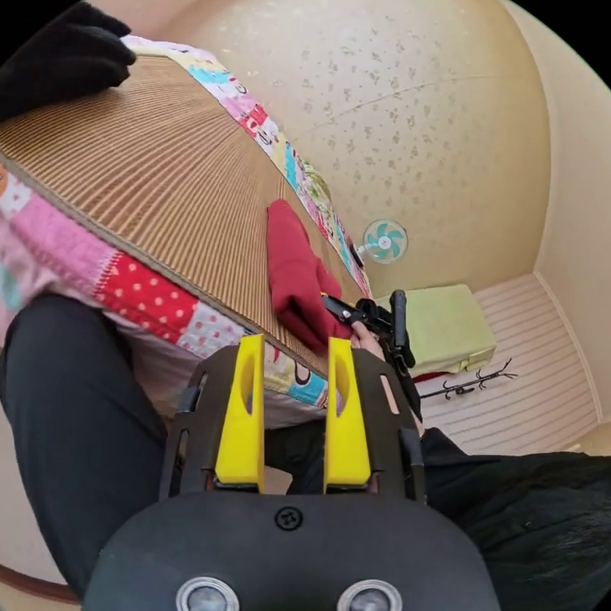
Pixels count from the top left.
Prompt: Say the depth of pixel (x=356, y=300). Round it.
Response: Close to 133 cm.

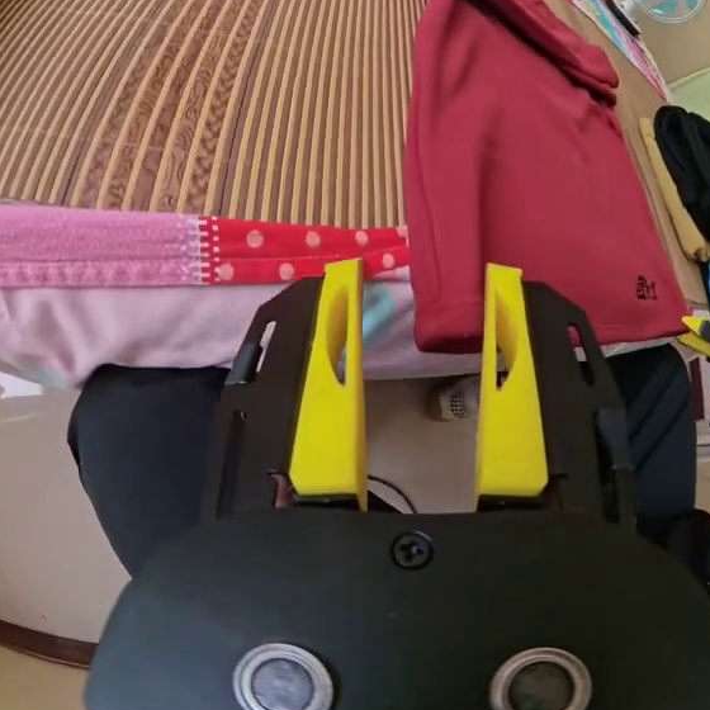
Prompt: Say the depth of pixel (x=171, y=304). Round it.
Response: Close to 18 cm.

